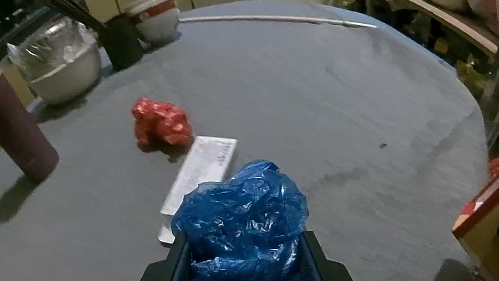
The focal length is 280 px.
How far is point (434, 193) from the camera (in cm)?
22.1
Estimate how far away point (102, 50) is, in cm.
61.8
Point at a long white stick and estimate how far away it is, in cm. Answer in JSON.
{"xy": [275, 18], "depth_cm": 54.0}
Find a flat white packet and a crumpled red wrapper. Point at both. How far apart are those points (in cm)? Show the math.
Flat white packet: pixel (203, 173), depth ≈ 26.7 cm
Crumpled red wrapper: pixel (162, 123), depth ≈ 30.4 cm
Offset in the image plane ≈ 7.6 cm
Depth offset = 30.4 − 26.7 = 3.7 cm
Straight-line distance = √(offset in the image plane² + depth offset²) = √(7.6² + 3.7²) = 8.5 cm
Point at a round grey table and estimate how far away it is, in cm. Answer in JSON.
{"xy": [335, 109], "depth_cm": 32.0}
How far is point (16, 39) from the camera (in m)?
0.55
